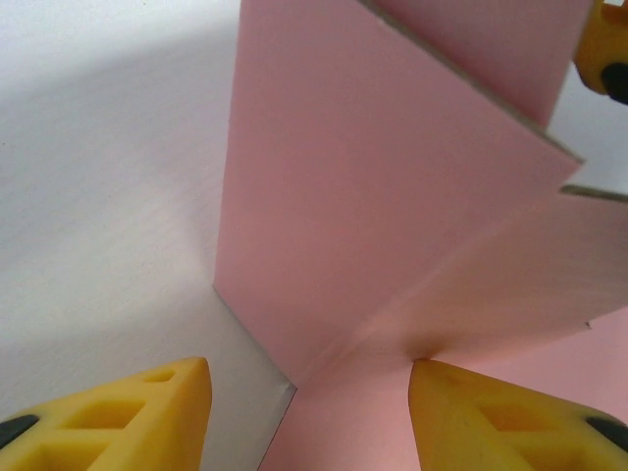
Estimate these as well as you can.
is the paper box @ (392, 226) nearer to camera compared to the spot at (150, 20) Yes
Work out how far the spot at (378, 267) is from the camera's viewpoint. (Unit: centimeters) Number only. 6.1
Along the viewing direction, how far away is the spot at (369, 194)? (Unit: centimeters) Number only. 5.5
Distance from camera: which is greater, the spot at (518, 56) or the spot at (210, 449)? spot at (210, 449)
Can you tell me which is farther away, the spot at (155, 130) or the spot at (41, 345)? spot at (155, 130)
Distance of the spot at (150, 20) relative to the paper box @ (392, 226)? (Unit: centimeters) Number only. 15.4
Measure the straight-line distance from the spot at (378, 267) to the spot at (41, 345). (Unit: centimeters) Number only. 9.6
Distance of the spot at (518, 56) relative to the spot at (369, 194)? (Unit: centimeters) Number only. 2.4
